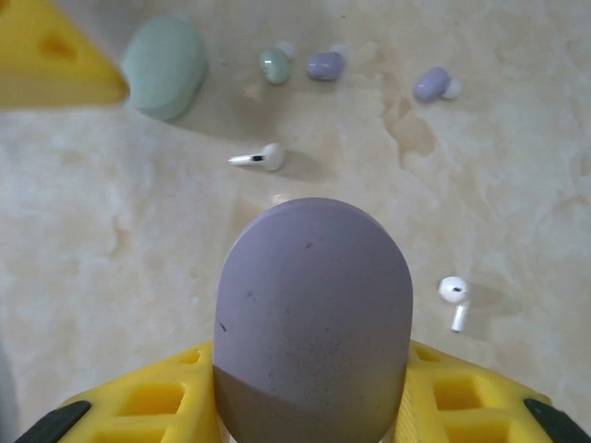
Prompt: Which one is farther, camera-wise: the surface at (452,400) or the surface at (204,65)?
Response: surface at (204,65)

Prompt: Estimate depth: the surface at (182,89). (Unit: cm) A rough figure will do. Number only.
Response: 21

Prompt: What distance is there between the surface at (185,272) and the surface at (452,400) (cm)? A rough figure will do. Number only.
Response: 18

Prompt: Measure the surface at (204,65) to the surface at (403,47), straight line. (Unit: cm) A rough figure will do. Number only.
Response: 13

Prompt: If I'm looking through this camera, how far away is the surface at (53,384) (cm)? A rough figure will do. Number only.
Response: 22

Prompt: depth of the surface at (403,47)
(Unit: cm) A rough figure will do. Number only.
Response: 23

